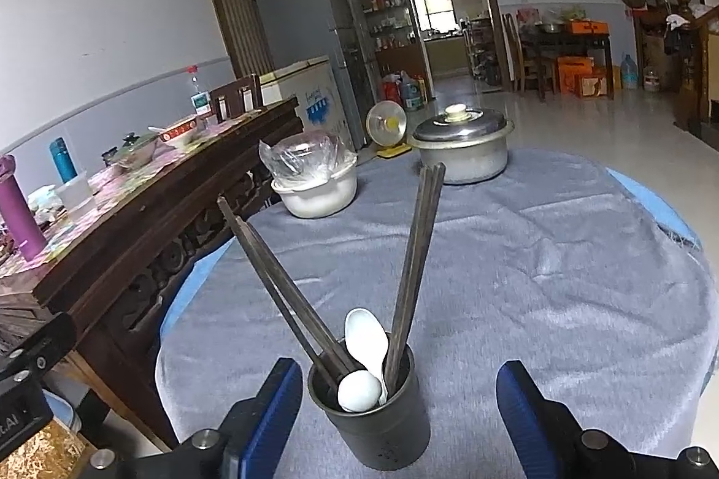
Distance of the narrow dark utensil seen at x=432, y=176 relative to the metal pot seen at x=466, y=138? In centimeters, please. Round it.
48 cm.
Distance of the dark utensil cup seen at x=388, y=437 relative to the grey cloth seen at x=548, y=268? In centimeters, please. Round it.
31 cm.
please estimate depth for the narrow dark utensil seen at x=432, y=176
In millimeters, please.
225 mm.
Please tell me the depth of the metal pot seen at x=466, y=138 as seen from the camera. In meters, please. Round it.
0.66 m.
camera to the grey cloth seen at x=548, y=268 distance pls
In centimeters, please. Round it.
46 cm.
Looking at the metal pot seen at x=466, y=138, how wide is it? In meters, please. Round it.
0.19 m.
